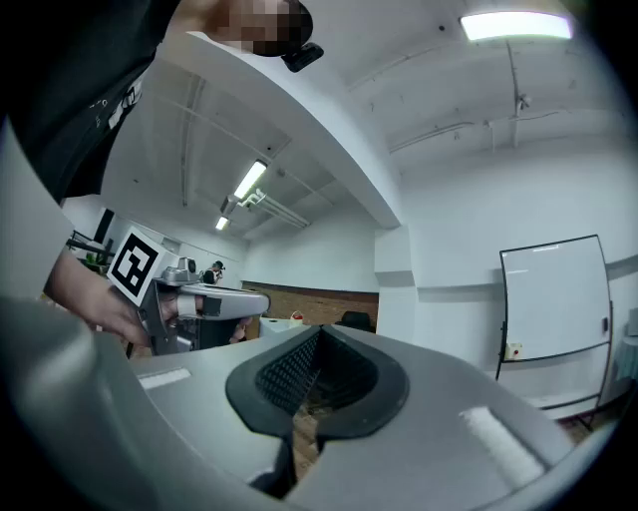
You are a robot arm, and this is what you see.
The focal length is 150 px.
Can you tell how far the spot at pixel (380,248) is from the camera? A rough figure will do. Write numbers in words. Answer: one hundred fifty-nine centimetres
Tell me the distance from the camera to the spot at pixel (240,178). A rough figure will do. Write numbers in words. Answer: two hundred seventy-two centimetres
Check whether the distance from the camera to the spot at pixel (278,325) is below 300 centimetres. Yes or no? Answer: yes
